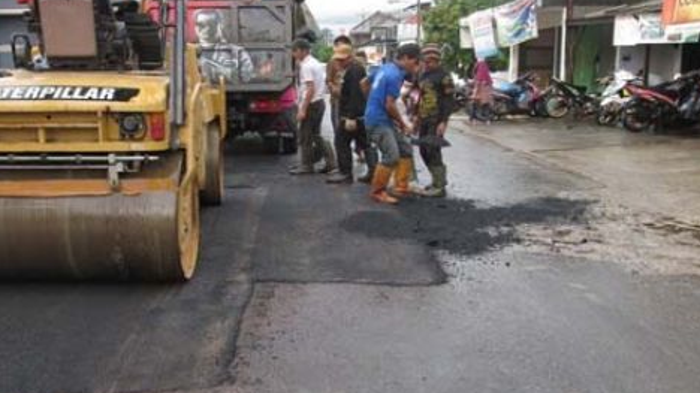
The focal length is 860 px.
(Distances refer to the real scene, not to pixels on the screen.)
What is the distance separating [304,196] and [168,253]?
409 cm

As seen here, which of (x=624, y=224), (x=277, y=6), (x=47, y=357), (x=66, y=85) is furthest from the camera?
(x=277, y=6)

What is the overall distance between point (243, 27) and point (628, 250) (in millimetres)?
7171

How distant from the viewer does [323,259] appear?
653 centimetres

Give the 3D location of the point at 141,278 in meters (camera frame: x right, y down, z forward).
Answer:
(-1.34, 0.53, 5.49)

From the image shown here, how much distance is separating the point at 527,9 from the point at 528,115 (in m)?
4.01

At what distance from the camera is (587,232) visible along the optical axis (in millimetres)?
7658

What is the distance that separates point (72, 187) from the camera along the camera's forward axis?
204 inches

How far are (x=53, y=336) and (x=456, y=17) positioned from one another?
3952 centimetres

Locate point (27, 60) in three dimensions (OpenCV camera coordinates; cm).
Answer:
(-242, -102, 639)

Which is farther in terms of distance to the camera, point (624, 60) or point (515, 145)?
point (624, 60)

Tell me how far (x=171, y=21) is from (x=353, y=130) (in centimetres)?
461

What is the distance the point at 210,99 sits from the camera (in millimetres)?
7687

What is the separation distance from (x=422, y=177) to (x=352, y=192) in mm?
1704

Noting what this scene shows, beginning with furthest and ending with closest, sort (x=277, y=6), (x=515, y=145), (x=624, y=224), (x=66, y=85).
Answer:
(x=515, y=145) → (x=277, y=6) → (x=624, y=224) → (x=66, y=85)

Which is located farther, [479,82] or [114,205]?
[479,82]

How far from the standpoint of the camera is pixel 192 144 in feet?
18.8

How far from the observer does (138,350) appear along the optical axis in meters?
4.51

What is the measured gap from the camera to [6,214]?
5.09 meters

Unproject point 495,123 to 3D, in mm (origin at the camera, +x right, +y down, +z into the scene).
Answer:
(3414, -1717, 20346)

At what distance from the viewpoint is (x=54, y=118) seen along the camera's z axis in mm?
5180

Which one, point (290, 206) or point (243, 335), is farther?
point (290, 206)

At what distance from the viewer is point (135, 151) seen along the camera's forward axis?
17.1ft
